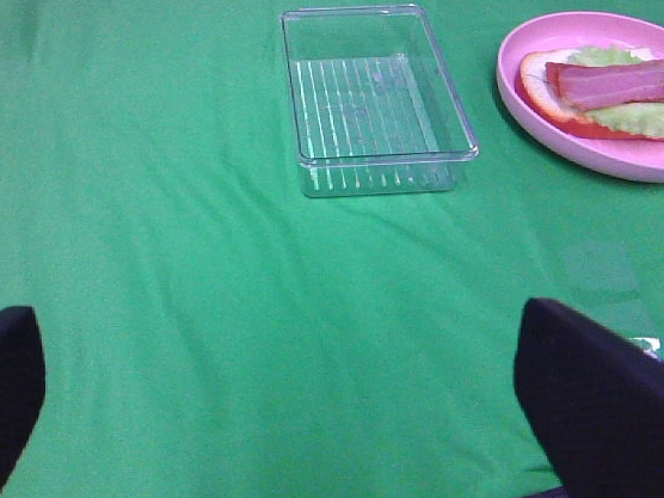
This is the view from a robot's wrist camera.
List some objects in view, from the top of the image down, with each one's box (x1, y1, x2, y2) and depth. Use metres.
- pink plate: [497, 12, 664, 183], 0.453 m
- green lettuce leaf: [567, 45, 643, 67], 0.546 m
- bacon slice: [546, 60, 664, 111], 0.508 m
- green lettuce leaf: [585, 103, 664, 137], 0.490 m

